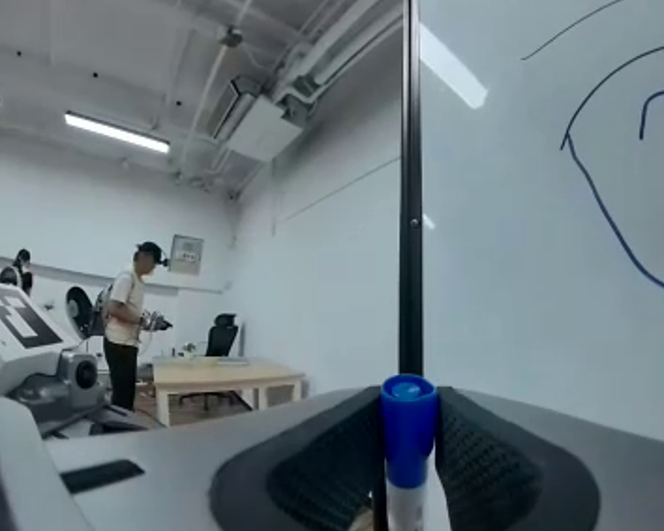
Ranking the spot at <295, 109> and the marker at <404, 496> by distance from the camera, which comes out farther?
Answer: the spot at <295, 109>
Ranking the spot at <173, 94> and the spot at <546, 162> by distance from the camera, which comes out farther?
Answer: the spot at <173, 94>
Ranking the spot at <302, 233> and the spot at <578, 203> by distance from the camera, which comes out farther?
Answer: the spot at <302, 233>
